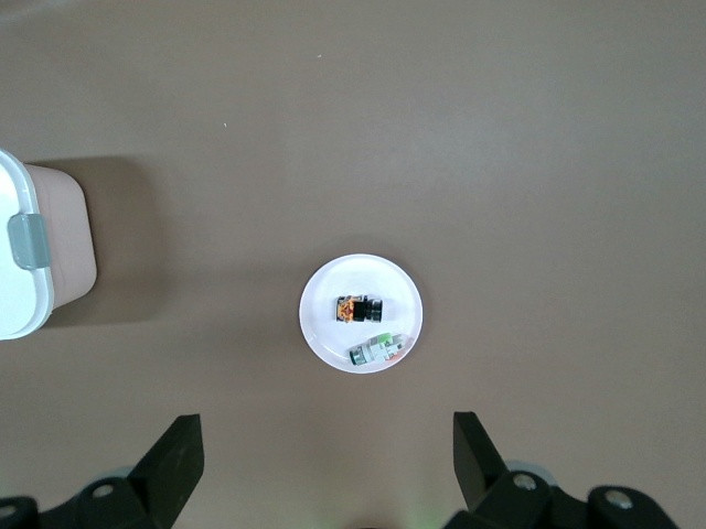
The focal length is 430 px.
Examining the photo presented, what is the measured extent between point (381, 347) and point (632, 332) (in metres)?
0.382

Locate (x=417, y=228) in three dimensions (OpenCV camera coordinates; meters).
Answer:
(0.092, -0.055, 0.631)

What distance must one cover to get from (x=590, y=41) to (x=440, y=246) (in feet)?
1.133

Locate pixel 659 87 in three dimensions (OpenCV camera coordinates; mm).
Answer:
(420, -247, 584)

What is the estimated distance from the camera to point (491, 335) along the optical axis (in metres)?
0.652

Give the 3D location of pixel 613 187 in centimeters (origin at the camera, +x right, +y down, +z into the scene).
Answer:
(37.2, -11.3, 60.9)

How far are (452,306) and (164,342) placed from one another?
0.457m

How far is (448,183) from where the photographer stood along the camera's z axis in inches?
24.36

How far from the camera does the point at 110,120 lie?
627 mm

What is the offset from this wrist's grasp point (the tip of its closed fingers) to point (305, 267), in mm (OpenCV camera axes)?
(-66, -58, 486)

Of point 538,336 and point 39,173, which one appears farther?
point 538,336

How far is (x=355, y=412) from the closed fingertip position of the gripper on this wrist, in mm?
548

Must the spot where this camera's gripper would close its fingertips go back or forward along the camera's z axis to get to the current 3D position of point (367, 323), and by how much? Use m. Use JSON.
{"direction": "forward", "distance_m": 0.489}

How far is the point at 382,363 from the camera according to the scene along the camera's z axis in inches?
25.42

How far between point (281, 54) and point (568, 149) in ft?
1.407

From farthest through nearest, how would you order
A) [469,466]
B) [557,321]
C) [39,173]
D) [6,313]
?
1. [557,321]
2. [39,173]
3. [6,313]
4. [469,466]

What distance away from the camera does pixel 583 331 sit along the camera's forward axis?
2.113 feet

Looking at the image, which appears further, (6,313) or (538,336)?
(538,336)

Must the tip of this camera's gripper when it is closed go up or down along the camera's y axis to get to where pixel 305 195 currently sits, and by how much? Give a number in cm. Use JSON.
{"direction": "up", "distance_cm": 16.4}

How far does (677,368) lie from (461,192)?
43.1 cm

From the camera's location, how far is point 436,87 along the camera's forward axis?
0.598 metres

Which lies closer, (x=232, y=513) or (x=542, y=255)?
(x=542, y=255)

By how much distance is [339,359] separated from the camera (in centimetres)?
65.6

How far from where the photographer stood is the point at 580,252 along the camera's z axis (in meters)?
0.626

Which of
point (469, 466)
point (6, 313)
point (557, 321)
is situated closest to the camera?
point (469, 466)

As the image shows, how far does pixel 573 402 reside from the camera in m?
0.663

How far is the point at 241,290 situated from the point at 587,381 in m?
0.555
